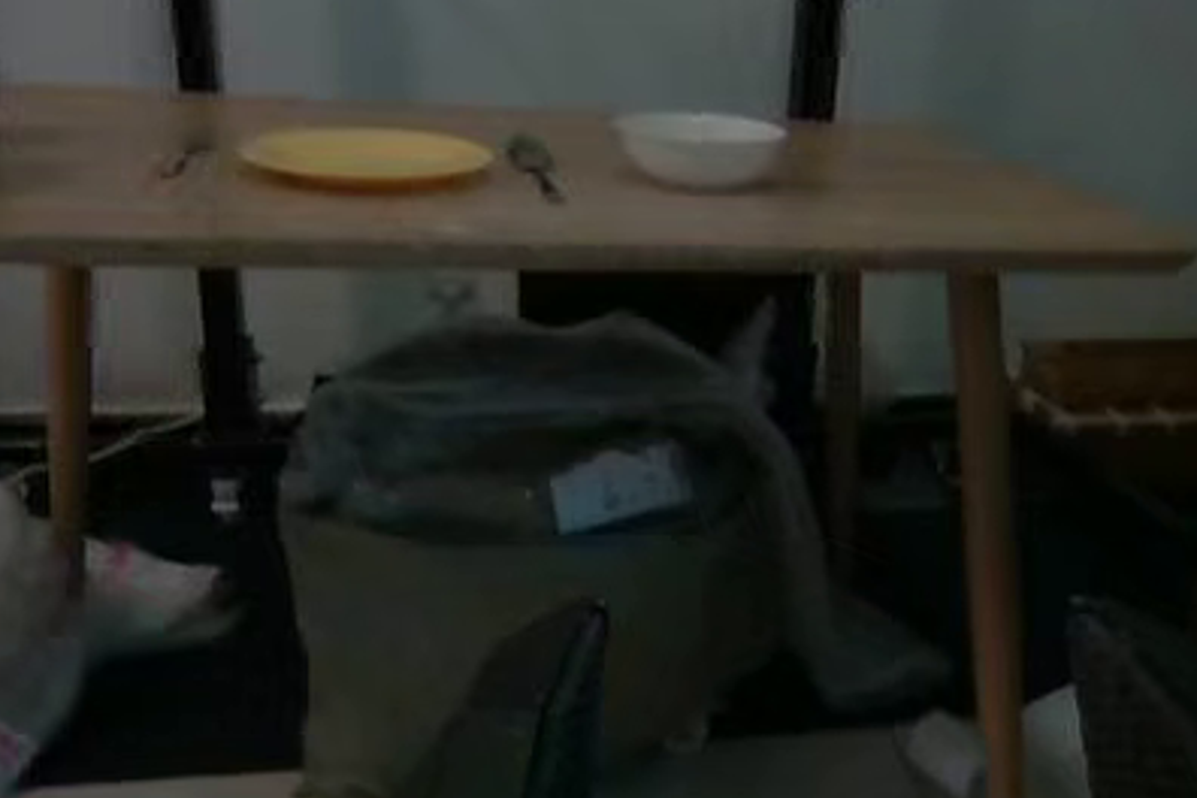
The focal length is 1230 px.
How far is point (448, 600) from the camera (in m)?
1.039
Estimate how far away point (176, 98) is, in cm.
120.7
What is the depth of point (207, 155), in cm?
97.3
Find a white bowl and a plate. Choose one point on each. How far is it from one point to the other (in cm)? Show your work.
White bowl: pixel (705, 152), depth ≈ 96.2 cm
Plate: pixel (343, 158), depth ≈ 96.8 cm
Offset in the image plane ≈ 28.7 cm
Depth offset = 96.8 - 96.2 = 0.6 cm
Total distance = sqrt(offset in the image plane^2 + depth offset^2) = sqrt(28.7^2 + 0.6^2) = 28.7 cm
